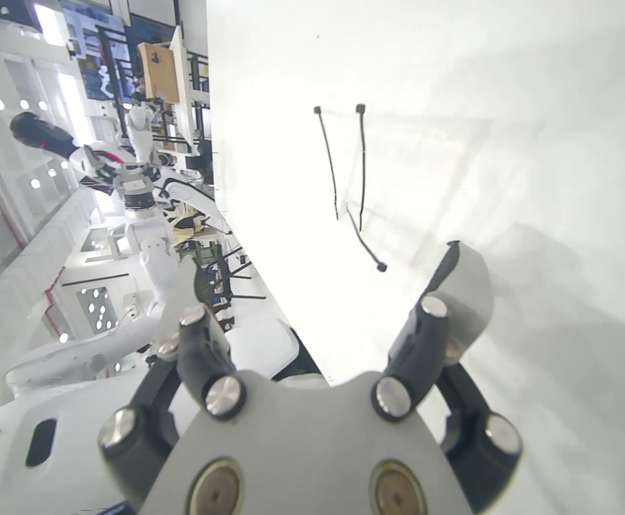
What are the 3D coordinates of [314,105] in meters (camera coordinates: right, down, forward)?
(-0.002, -0.149, 0.232)

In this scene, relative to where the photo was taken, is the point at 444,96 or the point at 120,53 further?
the point at 120,53

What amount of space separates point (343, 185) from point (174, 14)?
523.2cm

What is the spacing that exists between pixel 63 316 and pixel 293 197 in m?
6.10

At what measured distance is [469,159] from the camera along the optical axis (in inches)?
4.89

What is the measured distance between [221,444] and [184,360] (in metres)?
0.03

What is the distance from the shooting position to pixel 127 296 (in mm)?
4491

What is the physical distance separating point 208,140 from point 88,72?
248.3 centimetres

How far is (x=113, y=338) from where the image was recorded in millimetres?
598

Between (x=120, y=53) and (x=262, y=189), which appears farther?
(x=120, y=53)

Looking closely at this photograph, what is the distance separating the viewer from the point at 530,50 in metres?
0.10

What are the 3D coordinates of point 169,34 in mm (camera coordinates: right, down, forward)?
(-2350, -3342, 3441)

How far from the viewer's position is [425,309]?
7.8cm

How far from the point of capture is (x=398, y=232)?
168 millimetres

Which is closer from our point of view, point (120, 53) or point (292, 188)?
point (292, 188)

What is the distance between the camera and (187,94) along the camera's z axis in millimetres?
1336

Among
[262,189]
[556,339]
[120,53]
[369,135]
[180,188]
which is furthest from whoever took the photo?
[120,53]

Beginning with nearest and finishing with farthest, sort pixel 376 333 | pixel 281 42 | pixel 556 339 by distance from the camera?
pixel 556 339 → pixel 376 333 → pixel 281 42

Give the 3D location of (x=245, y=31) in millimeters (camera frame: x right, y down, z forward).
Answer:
(-115, -343, 350)

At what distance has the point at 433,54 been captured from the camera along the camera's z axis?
132mm

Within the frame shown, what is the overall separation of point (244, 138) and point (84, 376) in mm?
699

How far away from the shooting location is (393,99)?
157 millimetres

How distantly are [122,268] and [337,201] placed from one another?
18.959ft
